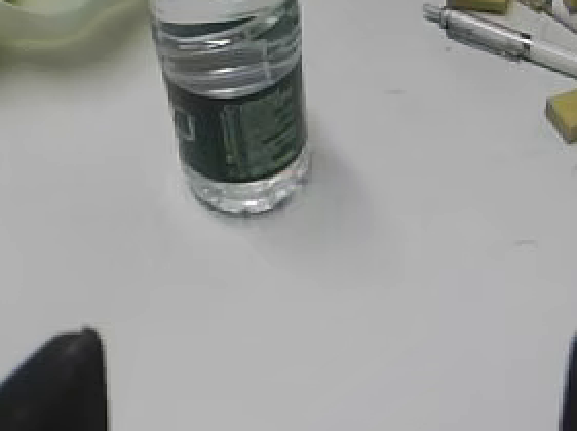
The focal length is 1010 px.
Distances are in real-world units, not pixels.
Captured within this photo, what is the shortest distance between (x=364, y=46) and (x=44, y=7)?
0.179 metres

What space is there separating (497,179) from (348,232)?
2.92 inches

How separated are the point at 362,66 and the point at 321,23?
0.040 meters

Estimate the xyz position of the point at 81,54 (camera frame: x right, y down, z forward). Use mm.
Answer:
(-109, -85, 526)

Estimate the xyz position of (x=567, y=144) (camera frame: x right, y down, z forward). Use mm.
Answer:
(130, -33, 467)

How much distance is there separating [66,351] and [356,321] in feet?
1.018

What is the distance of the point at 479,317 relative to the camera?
414 mm

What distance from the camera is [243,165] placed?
42.1cm

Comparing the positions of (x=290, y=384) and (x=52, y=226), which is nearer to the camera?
(x=290, y=384)

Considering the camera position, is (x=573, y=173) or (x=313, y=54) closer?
(x=573, y=173)

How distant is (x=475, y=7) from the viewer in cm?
52.7

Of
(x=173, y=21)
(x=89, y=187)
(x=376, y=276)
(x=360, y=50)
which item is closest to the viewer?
(x=173, y=21)

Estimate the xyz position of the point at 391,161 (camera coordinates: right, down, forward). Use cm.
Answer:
(4.8, -2.5, 46.8)

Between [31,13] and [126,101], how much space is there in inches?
2.45

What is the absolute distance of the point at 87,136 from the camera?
48.9 cm

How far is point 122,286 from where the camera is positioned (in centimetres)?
43.4

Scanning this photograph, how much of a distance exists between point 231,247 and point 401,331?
0.276ft

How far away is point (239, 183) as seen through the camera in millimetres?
431

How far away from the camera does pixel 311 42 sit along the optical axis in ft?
1.710

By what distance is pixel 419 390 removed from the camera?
395mm

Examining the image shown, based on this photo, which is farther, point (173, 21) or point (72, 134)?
point (72, 134)

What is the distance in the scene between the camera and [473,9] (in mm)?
529

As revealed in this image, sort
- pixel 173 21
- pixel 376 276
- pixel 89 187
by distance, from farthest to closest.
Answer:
pixel 89 187
pixel 376 276
pixel 173 21
